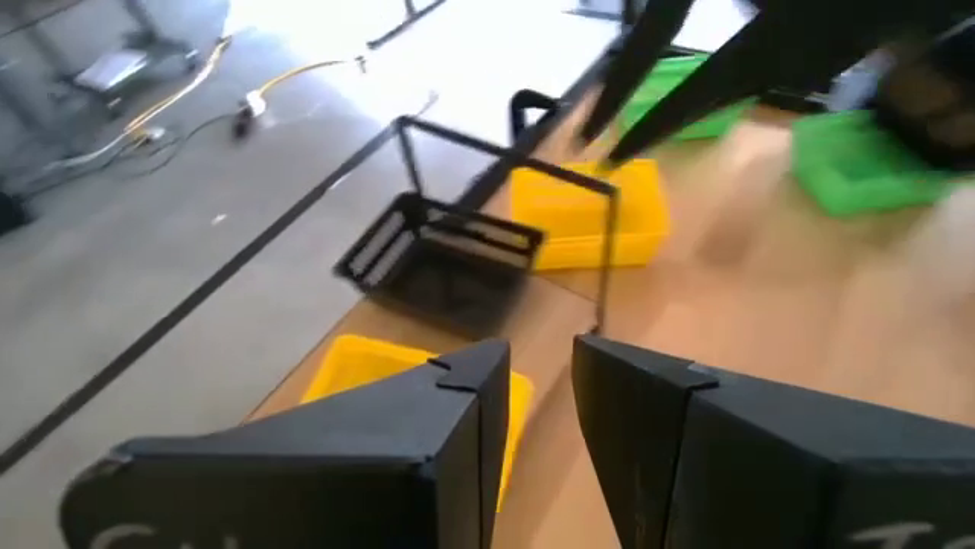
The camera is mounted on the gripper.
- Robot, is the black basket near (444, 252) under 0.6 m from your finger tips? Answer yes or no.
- Yes.
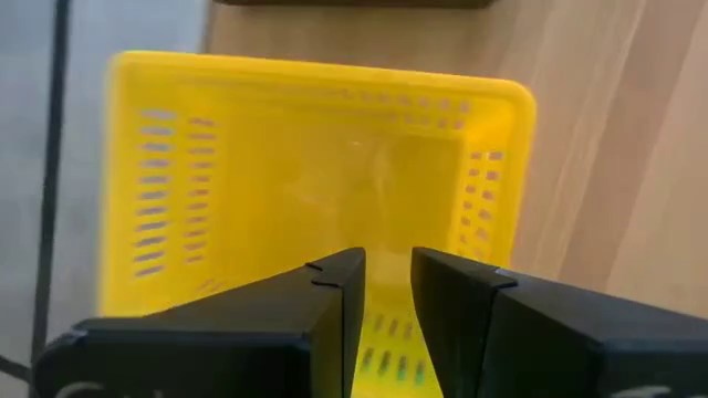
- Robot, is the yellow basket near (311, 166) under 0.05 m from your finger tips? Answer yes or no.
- No.
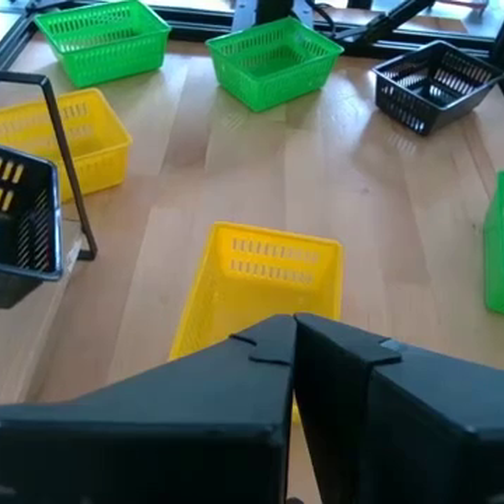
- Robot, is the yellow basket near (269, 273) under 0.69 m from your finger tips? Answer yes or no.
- Yes.
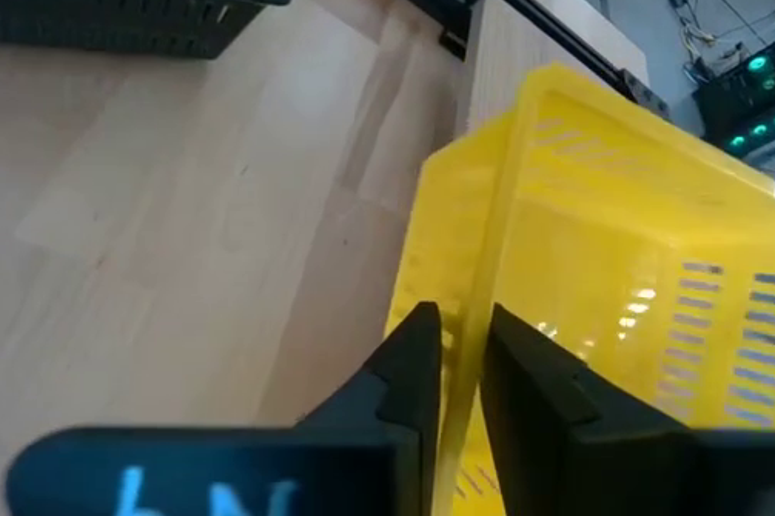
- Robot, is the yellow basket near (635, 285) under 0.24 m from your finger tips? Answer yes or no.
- Yes.
